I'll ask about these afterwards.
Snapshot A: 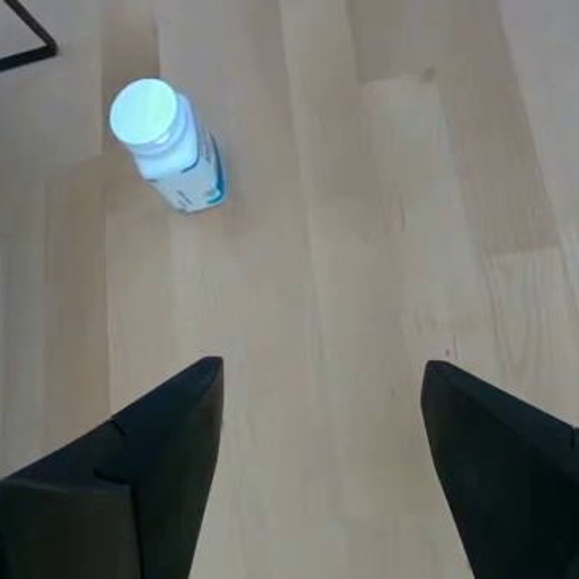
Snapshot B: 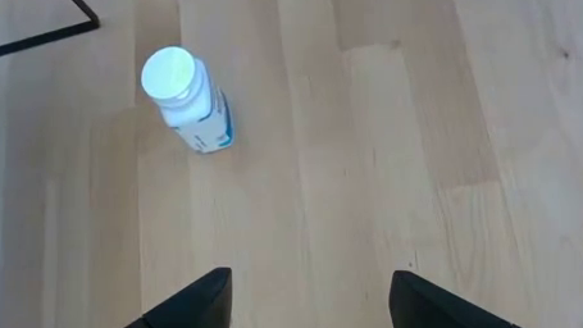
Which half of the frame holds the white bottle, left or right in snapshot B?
left
